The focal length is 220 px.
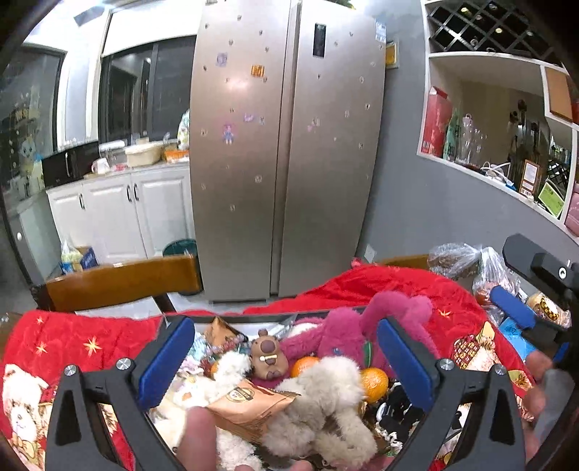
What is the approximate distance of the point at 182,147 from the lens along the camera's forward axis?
1.242 meters

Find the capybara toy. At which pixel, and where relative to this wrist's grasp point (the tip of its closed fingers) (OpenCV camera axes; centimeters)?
[268,354], offset (-1.4, 5.8, 5.2)

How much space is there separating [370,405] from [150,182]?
1.498 meters

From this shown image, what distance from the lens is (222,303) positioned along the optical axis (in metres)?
1.320

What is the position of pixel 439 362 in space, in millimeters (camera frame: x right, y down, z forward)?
(61, 44, 63)

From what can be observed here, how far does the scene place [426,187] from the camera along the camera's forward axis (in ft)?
2.565

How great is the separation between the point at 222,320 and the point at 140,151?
141.7 cm

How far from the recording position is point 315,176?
3.268 ft

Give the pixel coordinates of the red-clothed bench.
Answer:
(65,344)

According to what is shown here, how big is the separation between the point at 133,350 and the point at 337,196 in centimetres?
104.7

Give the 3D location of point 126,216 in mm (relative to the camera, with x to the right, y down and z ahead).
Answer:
(-1088, -229, 1234)

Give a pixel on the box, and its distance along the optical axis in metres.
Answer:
(253, 320), 0.259 metres

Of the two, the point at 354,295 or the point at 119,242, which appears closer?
the point at 354,295

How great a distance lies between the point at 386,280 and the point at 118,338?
42.6 centimetres

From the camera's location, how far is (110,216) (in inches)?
46.93

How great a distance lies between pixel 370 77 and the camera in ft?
2.514

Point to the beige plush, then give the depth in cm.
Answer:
(325, 399), 13.0 cm

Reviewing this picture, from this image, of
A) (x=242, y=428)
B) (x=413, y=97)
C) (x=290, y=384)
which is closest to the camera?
(x=242, y=428)

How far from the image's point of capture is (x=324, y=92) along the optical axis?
2.586ft

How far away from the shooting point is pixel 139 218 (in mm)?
1271

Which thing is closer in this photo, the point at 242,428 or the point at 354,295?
the point at 242,428

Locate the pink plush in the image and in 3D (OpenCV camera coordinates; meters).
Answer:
(343, 333), at (0.052, 0.075, 0.184)
